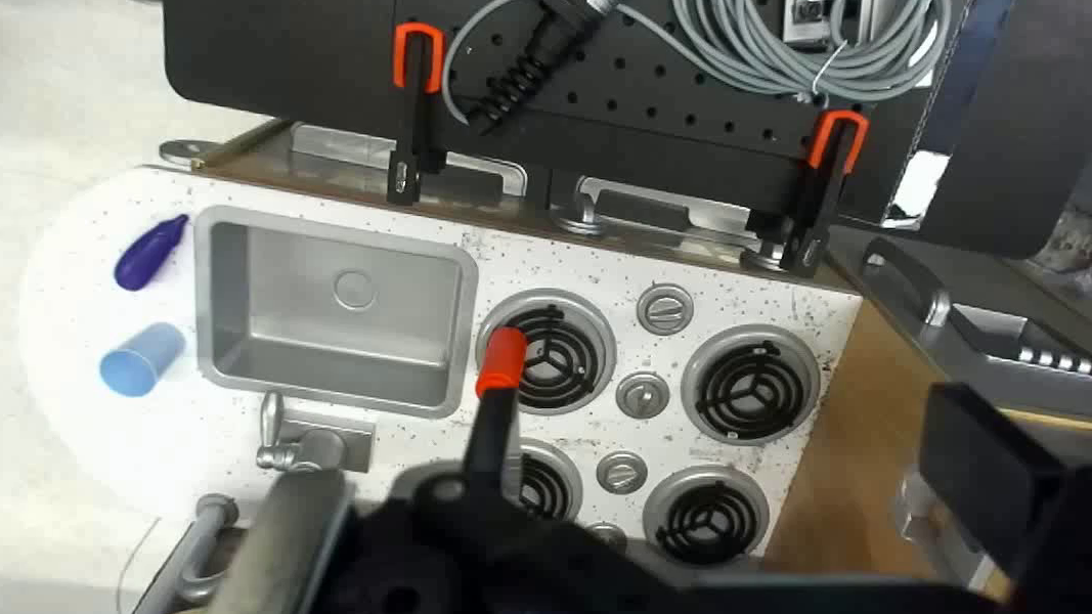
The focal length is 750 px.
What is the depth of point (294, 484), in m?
0.106
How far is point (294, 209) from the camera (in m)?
0.660
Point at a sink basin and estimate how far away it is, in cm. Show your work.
Location: (335, 305)
Opposite edges: (196, 292), (469, 334)
Size in the image = √((469 - 196)² + (334 - 292)²) = 276 px
Actual size ≈ 25.6 cm
Depth = focal length × actual size / size in the image = 750 × 25.6 / 276 = 69.6 cm
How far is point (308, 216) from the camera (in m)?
0.663
